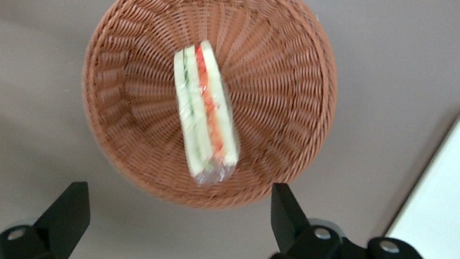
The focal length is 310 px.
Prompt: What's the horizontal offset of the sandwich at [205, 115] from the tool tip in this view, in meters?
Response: 0.013 meters right.

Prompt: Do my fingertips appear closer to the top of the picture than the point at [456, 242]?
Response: Yes.

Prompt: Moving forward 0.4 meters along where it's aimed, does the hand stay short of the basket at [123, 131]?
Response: No.

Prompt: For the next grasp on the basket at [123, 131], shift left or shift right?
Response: Left.

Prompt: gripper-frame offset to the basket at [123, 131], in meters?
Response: 0.093 meters left, 0.044 meters down, 0.235 meters forward.

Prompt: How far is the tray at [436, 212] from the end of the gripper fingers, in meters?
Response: About 0.443 meters.

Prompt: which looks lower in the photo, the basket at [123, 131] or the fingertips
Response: The fingertips.

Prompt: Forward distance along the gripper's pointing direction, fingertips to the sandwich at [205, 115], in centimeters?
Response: About 15.5 centimeters.

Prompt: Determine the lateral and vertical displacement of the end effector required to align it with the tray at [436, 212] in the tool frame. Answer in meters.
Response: 0.334 meters right, 0.163 meters down.

